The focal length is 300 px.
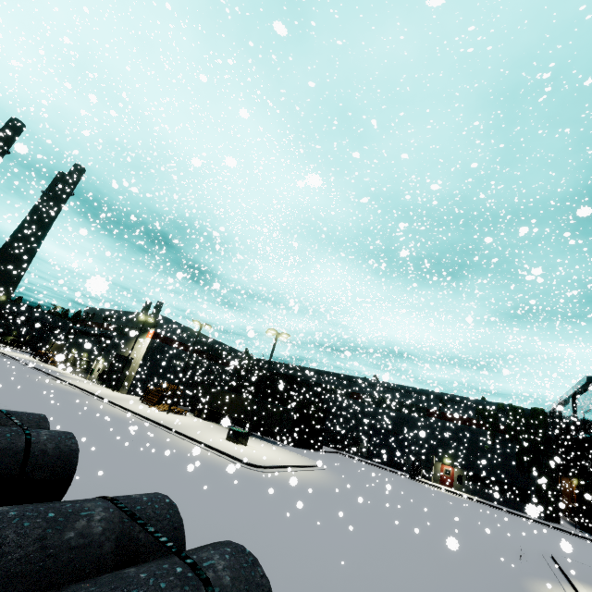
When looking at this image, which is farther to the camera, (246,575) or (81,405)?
(81,405)

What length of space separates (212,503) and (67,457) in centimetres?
1021

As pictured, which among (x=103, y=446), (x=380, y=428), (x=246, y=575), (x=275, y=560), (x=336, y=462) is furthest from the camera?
(x=380, y=428)

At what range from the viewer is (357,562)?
9883mm

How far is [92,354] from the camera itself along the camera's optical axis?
4606 centimetres

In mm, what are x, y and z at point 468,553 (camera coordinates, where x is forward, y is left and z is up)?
(14078, -8205, -12252)

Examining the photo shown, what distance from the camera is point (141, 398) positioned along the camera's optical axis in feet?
115

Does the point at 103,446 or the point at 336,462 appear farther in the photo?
the point at 336,462

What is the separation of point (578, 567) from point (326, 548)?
650 inches

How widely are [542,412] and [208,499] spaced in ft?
129

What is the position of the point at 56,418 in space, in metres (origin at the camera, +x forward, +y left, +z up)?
(17.45, 14.10, -7.23)

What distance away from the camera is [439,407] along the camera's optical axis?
3941cm

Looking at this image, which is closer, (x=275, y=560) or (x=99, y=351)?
(x=275, y=560)

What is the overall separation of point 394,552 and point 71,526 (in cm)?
1413

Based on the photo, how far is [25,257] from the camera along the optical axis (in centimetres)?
1516

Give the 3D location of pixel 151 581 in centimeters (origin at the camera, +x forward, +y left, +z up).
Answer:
(148, 72, -142)

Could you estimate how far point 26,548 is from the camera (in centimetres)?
157

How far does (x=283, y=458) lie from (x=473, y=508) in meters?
19.0

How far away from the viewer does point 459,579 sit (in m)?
10.8

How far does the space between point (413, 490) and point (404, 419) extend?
13769 millimetres

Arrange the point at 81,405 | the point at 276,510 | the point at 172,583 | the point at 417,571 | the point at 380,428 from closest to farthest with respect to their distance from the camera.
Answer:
the point at 172,583 < the point at 417,571 < the point at 276,510 < the point at 81,405 < the point at 380,428

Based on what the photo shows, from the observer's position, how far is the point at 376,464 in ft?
125

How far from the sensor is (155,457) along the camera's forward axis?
15.3 meters
